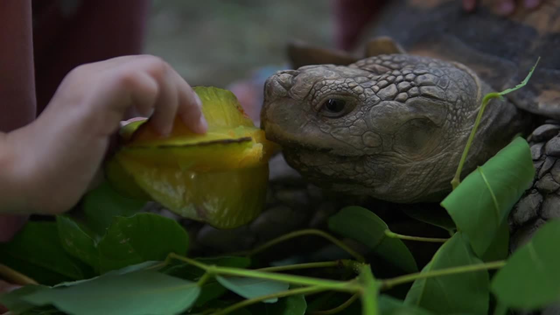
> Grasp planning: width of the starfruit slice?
around 8.2 centimeters
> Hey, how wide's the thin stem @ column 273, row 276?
around 0.3 centimeters
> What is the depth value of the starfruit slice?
around 42.4 centimeters
